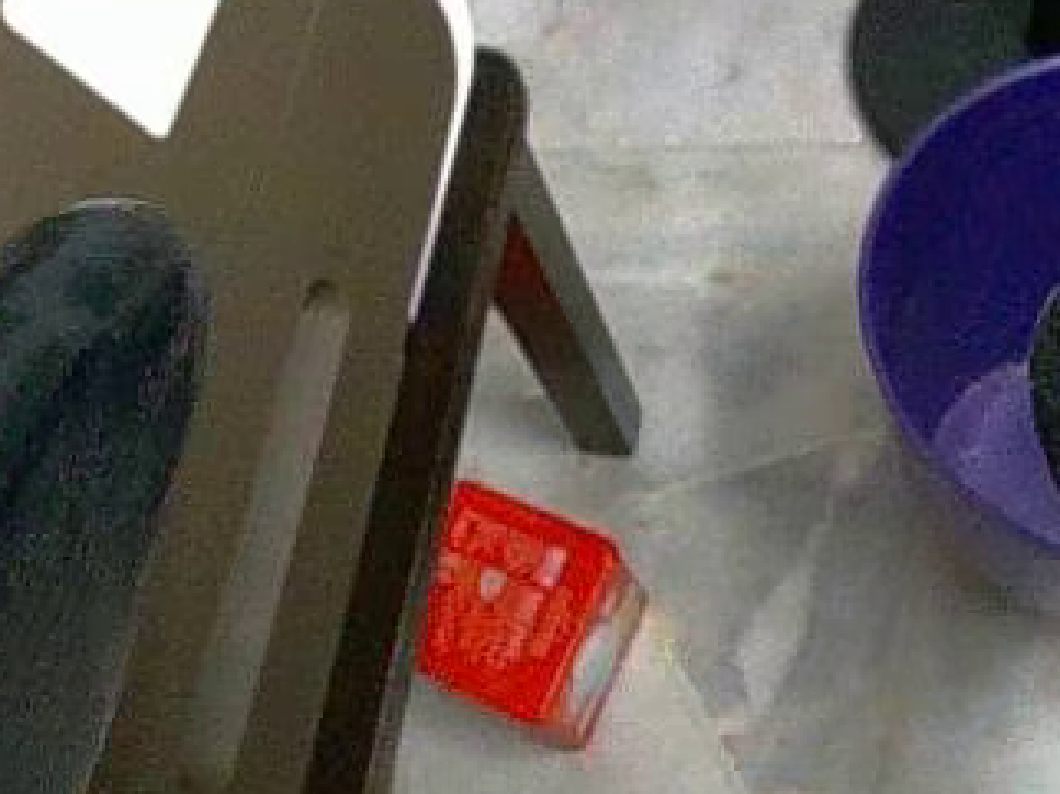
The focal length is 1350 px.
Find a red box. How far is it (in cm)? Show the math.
Position in the image: (528, 607)
Opposite edges: (485, 711), (562, 518)
Apparent size = √((562 - 485)² + (711 - 518)²) = 208 px
Physical size ≈ 11.3 cm
Distance from the camera = focal length × physical size / apparent size = 1350 × 11.3 / 208 = 73.3 cm
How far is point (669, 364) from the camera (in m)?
0.93
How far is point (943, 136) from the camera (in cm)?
65.9
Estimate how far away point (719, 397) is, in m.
0.91
